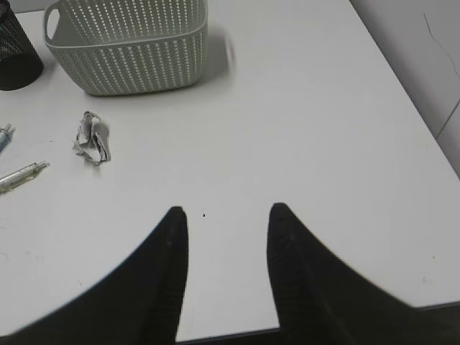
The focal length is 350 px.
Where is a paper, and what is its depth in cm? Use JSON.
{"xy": [91, 143], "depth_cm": 43.5}
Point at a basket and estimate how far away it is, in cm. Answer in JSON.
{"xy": [117, 47], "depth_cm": 41.6}
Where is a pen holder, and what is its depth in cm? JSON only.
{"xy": [21, 65], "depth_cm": 50.3}
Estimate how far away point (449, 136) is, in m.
0.43
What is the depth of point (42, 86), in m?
0.51
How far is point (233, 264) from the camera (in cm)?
33.8
